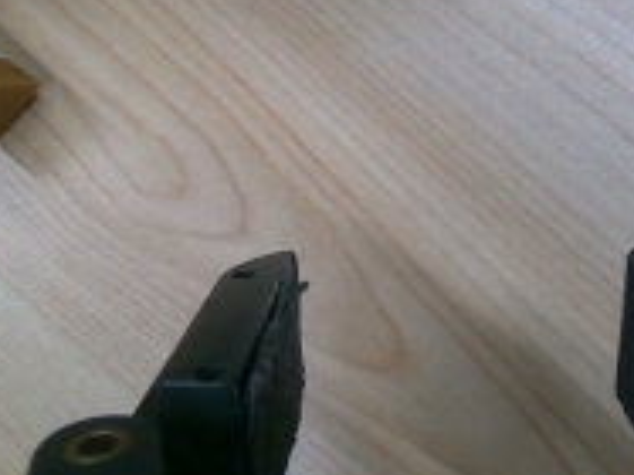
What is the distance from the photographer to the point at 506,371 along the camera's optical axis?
0.124 meters

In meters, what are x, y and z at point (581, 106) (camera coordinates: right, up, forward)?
(0.047, 0.023, 0.127)

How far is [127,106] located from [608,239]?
0.091 metres

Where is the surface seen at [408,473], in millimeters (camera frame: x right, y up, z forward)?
(16, -41, 126)

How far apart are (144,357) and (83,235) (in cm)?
2.6

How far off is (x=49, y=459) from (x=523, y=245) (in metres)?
0.086

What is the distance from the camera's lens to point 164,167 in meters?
0.140

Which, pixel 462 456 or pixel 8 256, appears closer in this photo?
pixel 462 456

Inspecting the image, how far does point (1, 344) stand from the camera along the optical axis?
0.143 metres

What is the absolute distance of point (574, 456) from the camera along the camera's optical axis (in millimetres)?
121

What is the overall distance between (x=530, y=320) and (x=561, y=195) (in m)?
0.023

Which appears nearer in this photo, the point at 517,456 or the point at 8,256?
the point at 517,456

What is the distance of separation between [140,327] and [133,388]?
0.011m

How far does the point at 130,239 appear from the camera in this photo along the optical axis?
0.460 ft

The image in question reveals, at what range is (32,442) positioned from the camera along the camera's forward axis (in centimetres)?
14.0

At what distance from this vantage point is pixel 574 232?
0.409ft

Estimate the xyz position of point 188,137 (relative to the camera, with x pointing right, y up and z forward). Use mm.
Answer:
(-23, 18, 140)

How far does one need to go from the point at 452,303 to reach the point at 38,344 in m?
0.076

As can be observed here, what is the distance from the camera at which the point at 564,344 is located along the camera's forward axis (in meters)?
0.123

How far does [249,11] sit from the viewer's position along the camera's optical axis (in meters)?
0.141
